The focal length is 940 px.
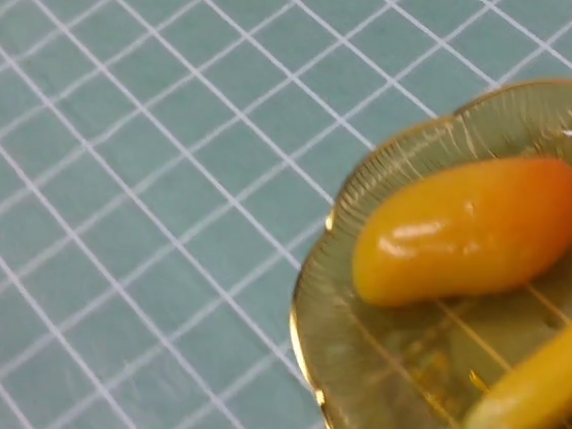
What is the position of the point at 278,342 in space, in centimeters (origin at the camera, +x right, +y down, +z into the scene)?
(-0.4, 6.7, 49.4)

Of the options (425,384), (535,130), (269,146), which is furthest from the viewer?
(269,146)

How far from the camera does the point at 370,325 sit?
0.473 metres

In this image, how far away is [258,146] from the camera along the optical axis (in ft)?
1.847

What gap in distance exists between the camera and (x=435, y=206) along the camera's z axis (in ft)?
1.455

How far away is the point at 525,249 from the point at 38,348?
0.878ft

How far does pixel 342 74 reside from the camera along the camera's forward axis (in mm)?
574

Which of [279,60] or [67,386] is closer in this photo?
[67,386]

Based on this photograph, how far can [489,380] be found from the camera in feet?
1.475

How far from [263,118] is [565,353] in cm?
24.4

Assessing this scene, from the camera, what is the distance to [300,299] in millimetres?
467

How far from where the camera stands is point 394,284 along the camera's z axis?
44.8 cm

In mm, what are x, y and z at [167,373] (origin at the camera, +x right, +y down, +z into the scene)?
(-61, 83, 501)

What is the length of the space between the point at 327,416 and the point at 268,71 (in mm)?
244

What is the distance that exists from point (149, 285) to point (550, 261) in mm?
221

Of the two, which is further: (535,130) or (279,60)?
(279,60)

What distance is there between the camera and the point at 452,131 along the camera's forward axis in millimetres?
485

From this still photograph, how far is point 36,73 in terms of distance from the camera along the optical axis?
25.03 inches

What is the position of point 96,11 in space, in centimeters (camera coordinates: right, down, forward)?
(-12.1, -13.2, 65.3)

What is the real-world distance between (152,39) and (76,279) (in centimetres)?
17.2

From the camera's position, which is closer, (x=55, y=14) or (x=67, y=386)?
(x=67, y=386)

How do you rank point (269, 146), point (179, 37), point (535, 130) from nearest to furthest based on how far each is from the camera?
point (535, 130), point (269, 146), point (179, 37)

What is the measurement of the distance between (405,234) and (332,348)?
0.067 meters
